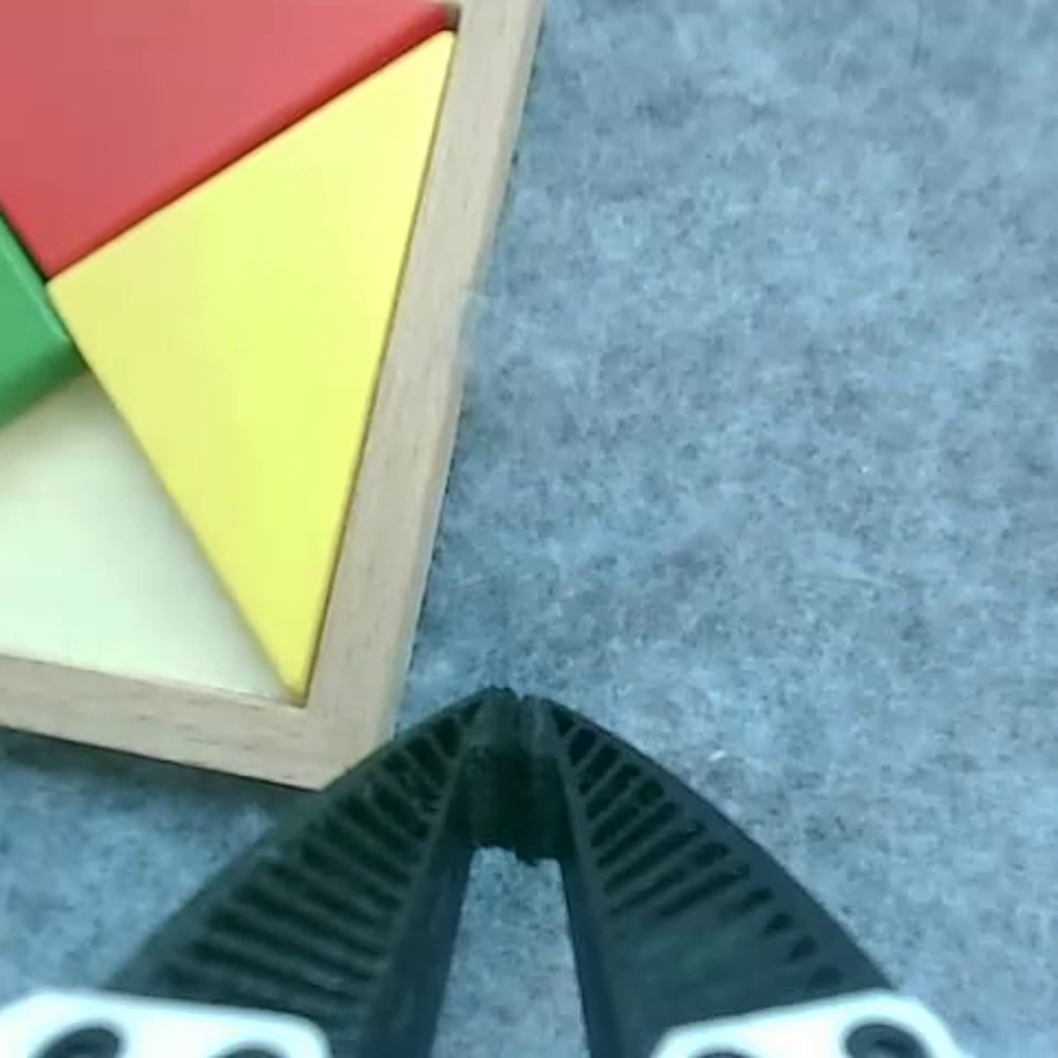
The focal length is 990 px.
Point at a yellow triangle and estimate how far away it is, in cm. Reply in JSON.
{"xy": [230, 320], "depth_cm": 13.5}
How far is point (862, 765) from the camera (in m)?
0.134
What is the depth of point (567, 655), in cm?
13.6
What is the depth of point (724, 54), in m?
0.148
